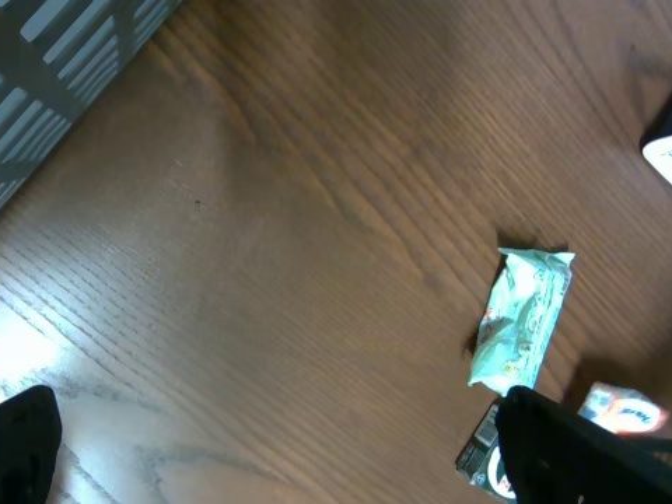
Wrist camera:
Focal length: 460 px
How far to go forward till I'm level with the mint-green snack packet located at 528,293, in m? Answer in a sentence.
Projected onto the approach axis, the distance from the fingertips to the mint-green snack packet located at 528,293 comes to 0.217 m.

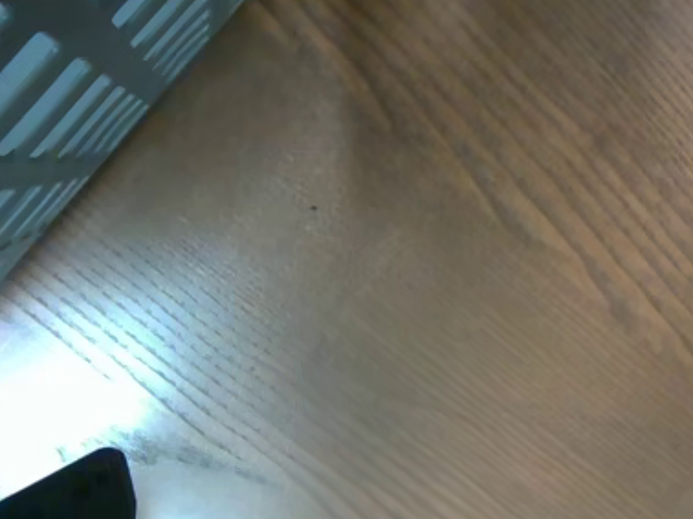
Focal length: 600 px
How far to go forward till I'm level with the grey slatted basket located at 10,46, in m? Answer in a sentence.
Projected onto the approach axis, the distance from the fingertips to the grey slatted basket located at 10,46 comes to 0.047 m.

